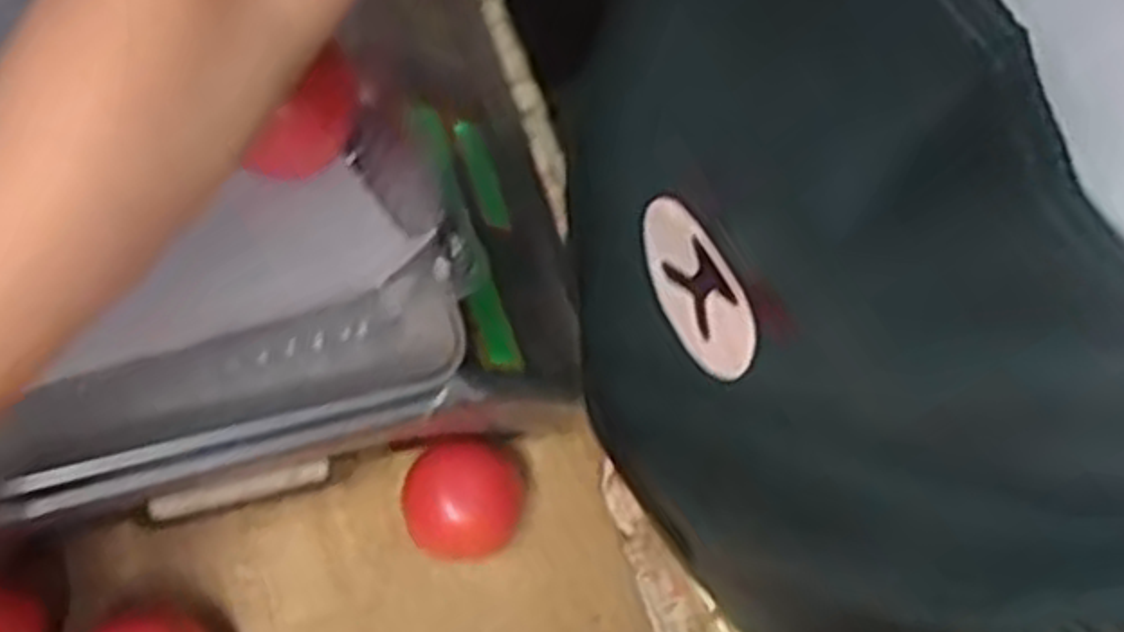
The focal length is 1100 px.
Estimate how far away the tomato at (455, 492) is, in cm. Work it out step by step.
Opposite edges: (399, 499), (527, 499)
True size ≈ 6.5 cm
Apparent size = 527 - 399 = 128 px
Depth = focal length · true size / apparent size = 1100 · 6.5 / 128 = 55.9 cm
